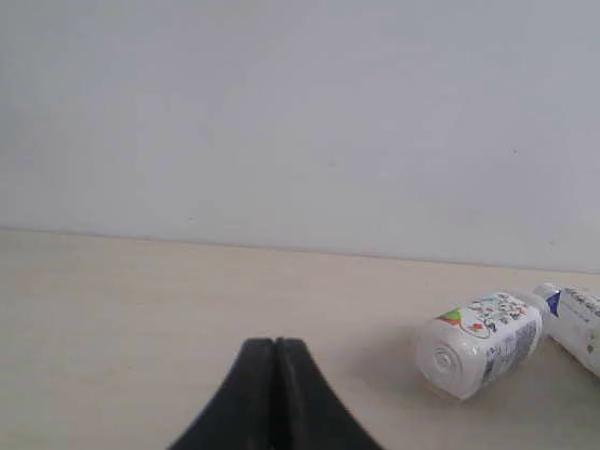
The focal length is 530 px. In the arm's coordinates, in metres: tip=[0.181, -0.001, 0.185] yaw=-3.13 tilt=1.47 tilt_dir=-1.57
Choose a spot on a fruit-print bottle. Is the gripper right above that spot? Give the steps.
Fruit-print bottle: pixel (477, 344)
Where the gripper would land: below the image
Gap right in the image ≈ 0.192 m
Gap up in the image ≈ 0.272 m
Image right, in the arm's axes = (cos(yaw), sin(yaw)) = (cos(-3.13), sin(-3.13)) = (-1.000, -0.012)
Image up, in the arm's axes = (-sin(yaw), cos(yaw)) = (0.012, -1.000)
Move = gap right × image right + gap up × image up = 0.192 × (-1.000, -0.012) + 0.272 × (0.012, -1.000) = (-0.189, -0.274) m
New position = tip + move = (0.181, -0.001) + (-0.189, -0.274) = (-0.008, -0.275) m
Distance to move = √((-0.189)² + (-0.274)²) = 0.333 m
Lined up (within 0.02 m)? 0.333 ≥ 0.02, so no
